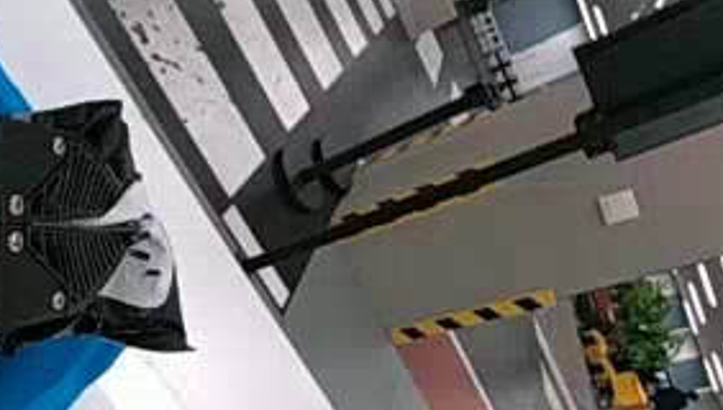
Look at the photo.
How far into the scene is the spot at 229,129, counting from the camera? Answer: 2.14 metres
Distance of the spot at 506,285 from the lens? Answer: 2.57 metres
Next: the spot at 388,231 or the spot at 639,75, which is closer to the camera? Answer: the spot at 639,75
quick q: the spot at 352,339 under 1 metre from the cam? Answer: no
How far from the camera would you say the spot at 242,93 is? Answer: 2.34 metres
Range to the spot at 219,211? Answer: 1.89 metres
